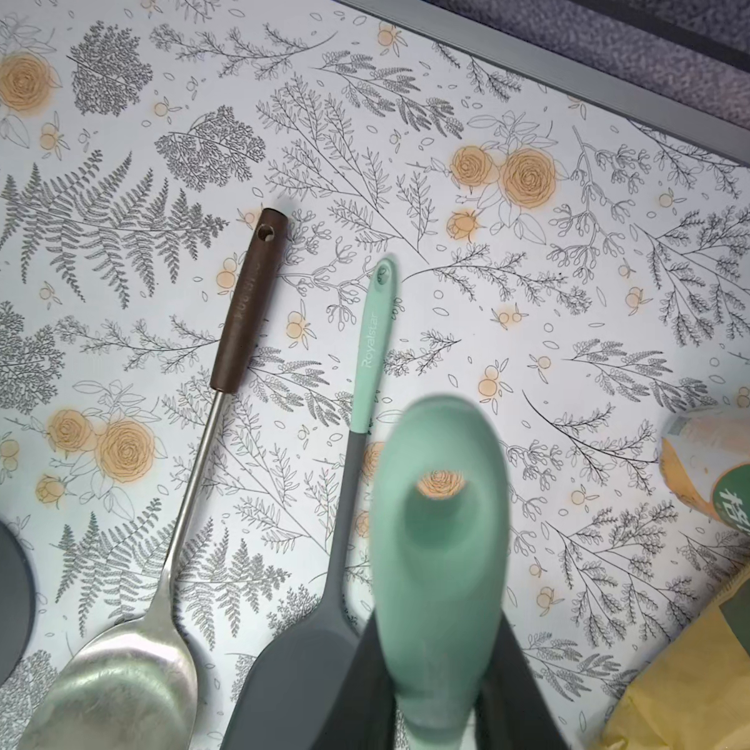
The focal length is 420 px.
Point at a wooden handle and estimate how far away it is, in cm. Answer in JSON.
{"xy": [263, 259], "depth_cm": 27.7}
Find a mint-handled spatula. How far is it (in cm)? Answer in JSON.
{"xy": [300, 667], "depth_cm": 27.1}
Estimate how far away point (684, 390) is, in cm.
29.3
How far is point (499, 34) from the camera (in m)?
0.309
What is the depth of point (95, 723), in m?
0.268
